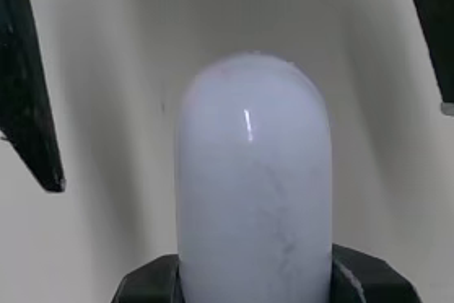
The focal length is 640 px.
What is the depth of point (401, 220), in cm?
18.3
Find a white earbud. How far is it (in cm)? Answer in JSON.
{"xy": [254, 149], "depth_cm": 7.7}
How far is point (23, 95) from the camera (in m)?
0.10
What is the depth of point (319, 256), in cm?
8.0
